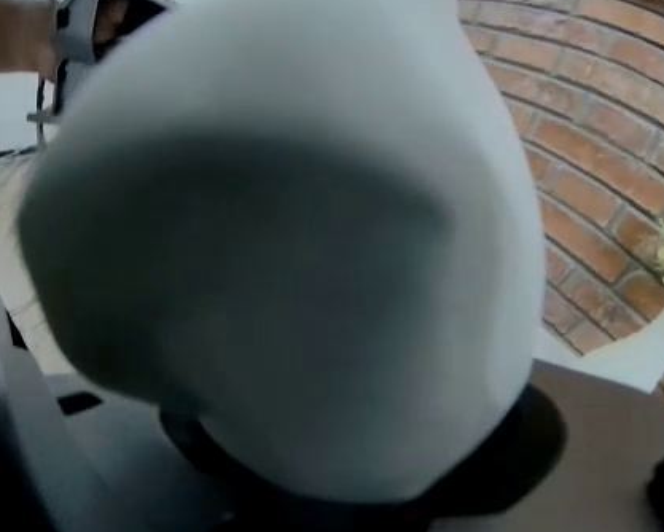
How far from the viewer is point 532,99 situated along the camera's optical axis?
249 mm

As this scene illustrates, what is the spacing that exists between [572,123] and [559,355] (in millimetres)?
374

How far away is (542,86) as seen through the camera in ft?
0.748

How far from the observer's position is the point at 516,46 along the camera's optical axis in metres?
0.228

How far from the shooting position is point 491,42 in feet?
0.841

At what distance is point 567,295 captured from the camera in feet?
0.970

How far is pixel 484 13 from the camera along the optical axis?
237 mm

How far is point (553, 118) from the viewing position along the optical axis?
23.5 centimetres

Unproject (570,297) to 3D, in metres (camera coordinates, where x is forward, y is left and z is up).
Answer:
(0.291, -0.383, -0.071)

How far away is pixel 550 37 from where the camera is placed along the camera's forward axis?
179 mm

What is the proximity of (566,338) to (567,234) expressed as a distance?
7.20 inches

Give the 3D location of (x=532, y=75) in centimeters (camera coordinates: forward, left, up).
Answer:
(23.1, -32.3, 29.3)

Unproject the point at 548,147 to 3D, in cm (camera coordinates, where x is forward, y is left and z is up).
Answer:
(25.8, -33.9, 17.1)

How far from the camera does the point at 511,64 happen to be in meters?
0.249

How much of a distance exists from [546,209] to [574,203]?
0.147 ft
